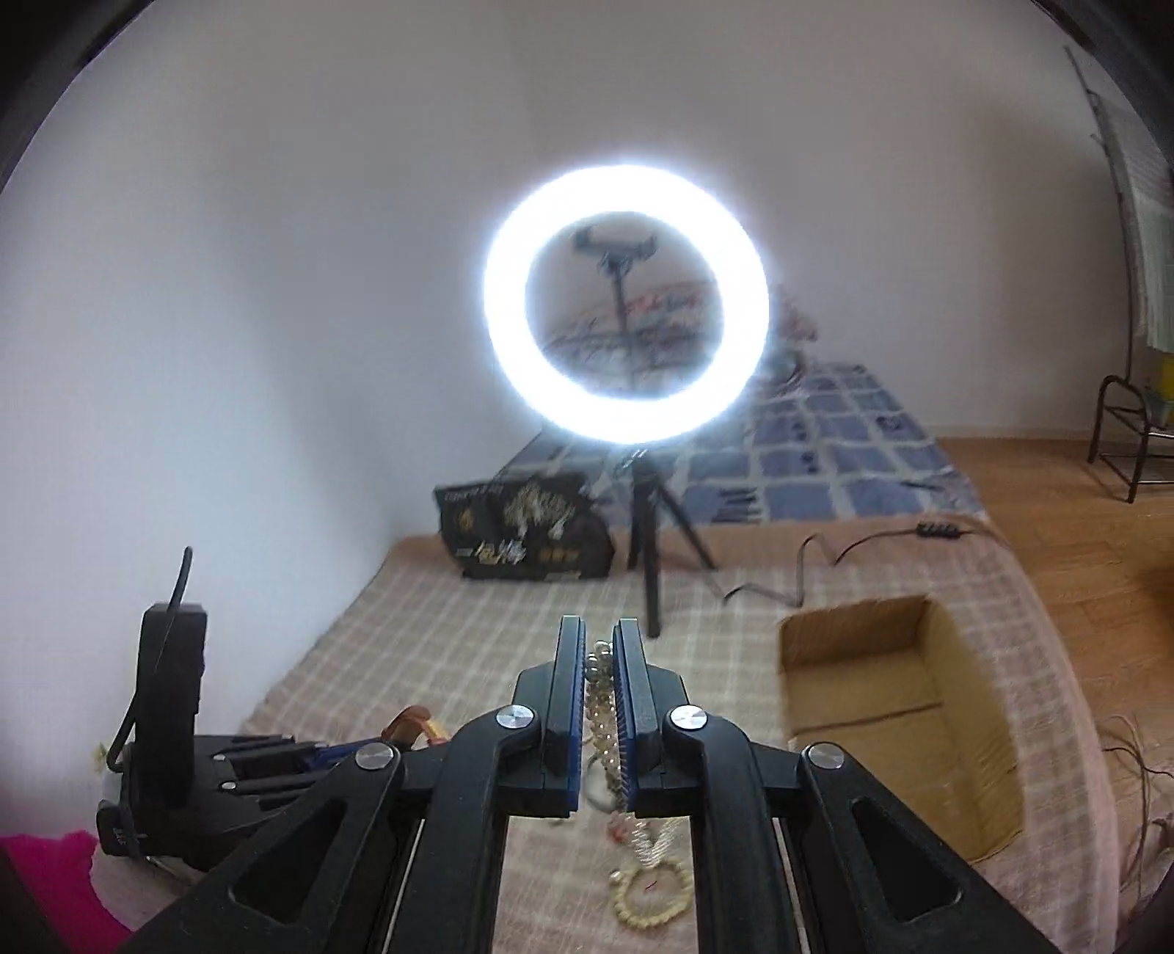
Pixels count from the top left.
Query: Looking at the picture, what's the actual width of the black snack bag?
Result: 14.1 centimeters
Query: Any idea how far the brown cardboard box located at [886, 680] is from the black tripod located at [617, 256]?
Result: 44.9 centimeters
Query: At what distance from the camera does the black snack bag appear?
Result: 58.8 centimeters
